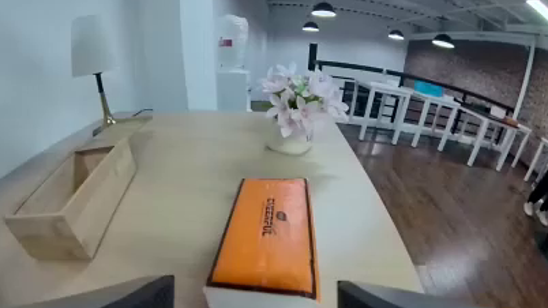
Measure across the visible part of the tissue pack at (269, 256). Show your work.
Real size ≈ 7.8 cm
Endpoints: (216, 256), (314, 256)
Apparent size = 314 - 216 = 98 px
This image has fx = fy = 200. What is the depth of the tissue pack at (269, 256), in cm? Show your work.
Distance from the camera = focal length × real size / apparent size = 200 × 7.8 / 98 = 15.9 cm
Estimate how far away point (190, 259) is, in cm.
22.9
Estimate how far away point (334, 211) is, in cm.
30.1
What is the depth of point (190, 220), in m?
0.285
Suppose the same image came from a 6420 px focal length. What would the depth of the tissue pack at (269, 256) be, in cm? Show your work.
Distance from the camera = focal length × real size / apparent size = 6420 × 7.8 / 98 = 511.0 cm
